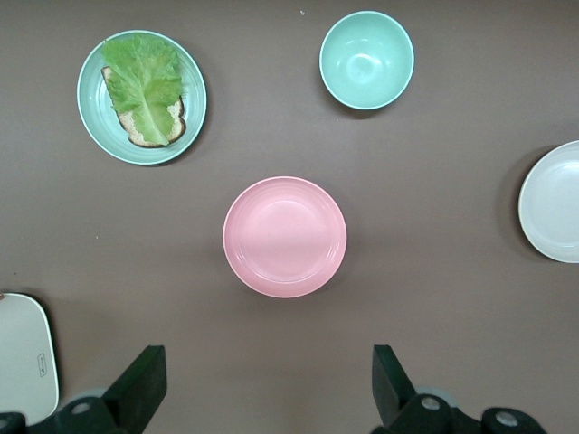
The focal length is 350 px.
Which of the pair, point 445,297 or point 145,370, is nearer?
point 145,370

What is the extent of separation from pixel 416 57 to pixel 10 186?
0.696 m

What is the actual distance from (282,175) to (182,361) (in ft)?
1.223

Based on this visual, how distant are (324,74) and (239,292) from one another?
0.375 metres

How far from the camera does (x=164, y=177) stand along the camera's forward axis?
57.6 cm

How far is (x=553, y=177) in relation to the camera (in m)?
0.559

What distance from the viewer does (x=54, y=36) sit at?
0.548 metres

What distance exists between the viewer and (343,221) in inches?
21.98

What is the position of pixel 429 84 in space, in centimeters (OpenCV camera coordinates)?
(21.6, -21.6, 55.1)

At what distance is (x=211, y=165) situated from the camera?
573 millimetres

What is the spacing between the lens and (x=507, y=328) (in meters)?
0.605

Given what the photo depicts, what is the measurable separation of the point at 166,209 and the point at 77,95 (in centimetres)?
22.0

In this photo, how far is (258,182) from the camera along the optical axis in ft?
1.822

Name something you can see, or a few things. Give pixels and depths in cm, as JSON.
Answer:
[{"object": "green bowl", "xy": [366, 61], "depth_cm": 53.4}, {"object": "pink plate", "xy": [285, 235], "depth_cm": 58.3}, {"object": "pale green plate", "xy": [86, 108], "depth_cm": 54.4}]

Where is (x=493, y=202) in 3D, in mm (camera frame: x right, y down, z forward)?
(332, -31, 575)

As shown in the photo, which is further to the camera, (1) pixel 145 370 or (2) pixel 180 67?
(2) pixel 180 67

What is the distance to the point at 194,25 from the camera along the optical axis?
1.781 ft

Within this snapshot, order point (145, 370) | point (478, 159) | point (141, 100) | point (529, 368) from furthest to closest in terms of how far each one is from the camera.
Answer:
point (529, 368) → point (478, 159) → point (141, 100) → point (145, 370)
